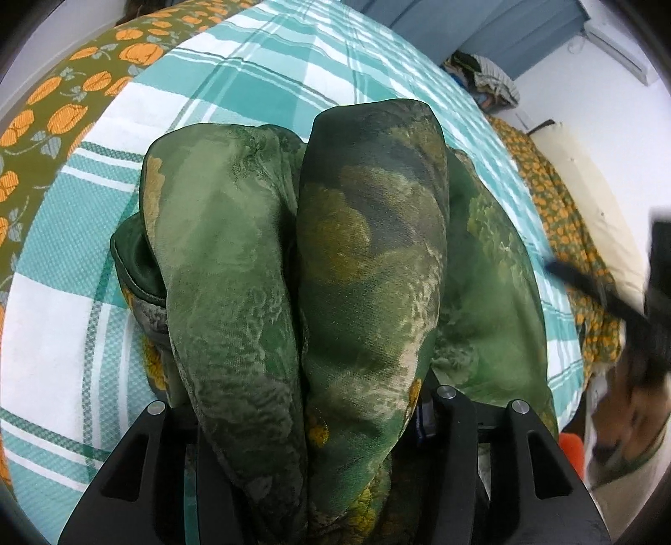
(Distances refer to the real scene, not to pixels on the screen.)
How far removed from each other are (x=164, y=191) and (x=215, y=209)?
0.073 ft

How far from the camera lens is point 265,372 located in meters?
0.06

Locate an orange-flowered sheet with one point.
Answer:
(55, 112)

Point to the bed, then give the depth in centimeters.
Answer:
[235,84], 20.3 centimeters

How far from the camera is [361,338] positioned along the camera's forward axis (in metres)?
0.06

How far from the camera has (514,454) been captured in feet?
0.15

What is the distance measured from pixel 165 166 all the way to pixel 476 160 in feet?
2.29

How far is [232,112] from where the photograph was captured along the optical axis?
0.19 metres

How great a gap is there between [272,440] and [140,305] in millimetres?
70

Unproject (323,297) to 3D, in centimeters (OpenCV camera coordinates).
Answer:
(-0.3, 0.5, 6.7)

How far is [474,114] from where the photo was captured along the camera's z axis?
3.202ft

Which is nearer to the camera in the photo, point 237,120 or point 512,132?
point 237,120

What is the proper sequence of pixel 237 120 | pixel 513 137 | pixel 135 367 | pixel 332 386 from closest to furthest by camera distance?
pixel 332 386 < pixel 135 367 < pixel 237 120 < pixel 513 137

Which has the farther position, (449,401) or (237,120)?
(237,120)

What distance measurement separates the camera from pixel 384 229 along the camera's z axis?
63mm

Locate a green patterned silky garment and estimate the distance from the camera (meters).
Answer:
(318, 260), 0.068 meters

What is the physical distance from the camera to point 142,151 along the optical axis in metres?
0.13

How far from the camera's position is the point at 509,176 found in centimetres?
79.2

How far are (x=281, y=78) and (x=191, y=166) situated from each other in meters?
0.27

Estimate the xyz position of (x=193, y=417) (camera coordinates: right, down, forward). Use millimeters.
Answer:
(-44, 44, 64)
